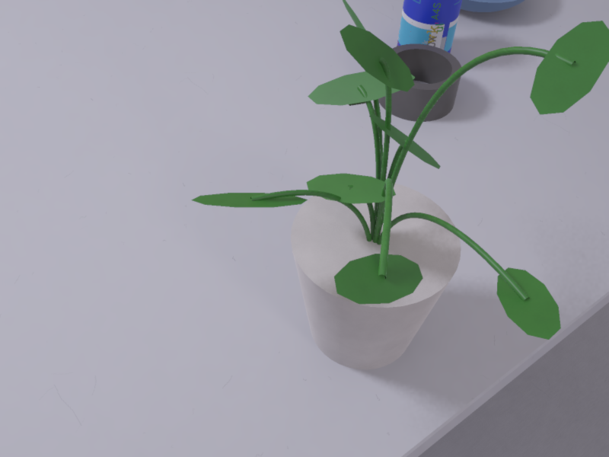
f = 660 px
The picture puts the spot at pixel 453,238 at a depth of 0.526 m.
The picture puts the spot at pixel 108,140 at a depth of 0.777 m.
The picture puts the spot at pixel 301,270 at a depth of 0.504 m.
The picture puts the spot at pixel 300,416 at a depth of 0.550 m.
